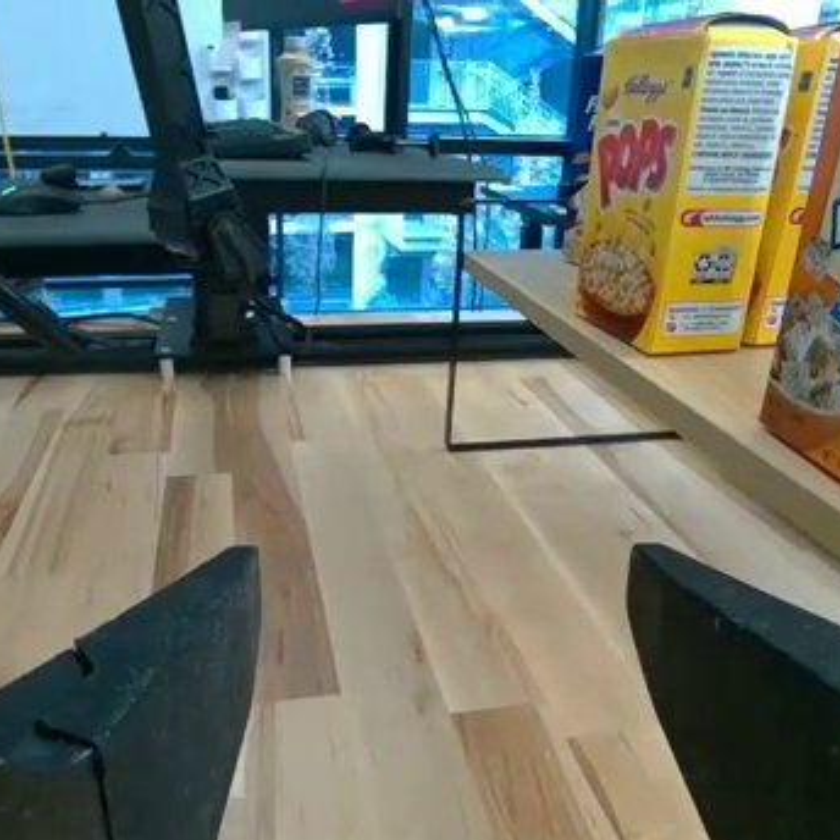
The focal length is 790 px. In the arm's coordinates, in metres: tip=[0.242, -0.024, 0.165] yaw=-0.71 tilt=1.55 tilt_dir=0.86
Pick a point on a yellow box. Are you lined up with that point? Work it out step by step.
Yellow box: at (697, 74)
Going straight down, the gripper lands: below the image
Gap right in the image ≈ 0.100 m
Gap up in the image ≈ 0.217 m
Image right, in the arm's axes = (cos(yaw), sin(yaw)) = (cos(-0.71), sin(-0.71)) = (0.758, -0.652)
Image up, in the arm's axes = (-sin(yaw), cos(yaw)) = (0.652, 0.758)
Move = gap right × image right + gap up × image up = 0.100 × (0.758, -0.652) + 0.217 × (0.652, 0.758) = (0.217, 0.099) m
New position = tip + move = (0.242, -0.024) + (0.217, 0.099) = (0.459, 0.075) m
Distance to move = √(0.217² + 0.099²) = 0.239 m
Lined up (within 0.02 m)? 0.239 ≥ 0.02, so no
